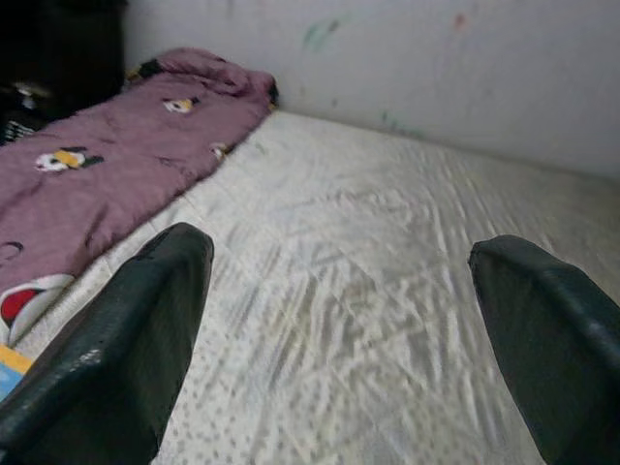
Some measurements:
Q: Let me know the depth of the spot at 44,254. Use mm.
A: ~575 mm
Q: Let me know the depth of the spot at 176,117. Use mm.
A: ~1113 mm
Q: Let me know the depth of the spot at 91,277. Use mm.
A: ~595 mm
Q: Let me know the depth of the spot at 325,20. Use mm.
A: ~1259 mm
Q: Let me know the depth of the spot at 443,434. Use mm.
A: ~473 mm
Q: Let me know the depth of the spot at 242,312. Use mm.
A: ~583 mm
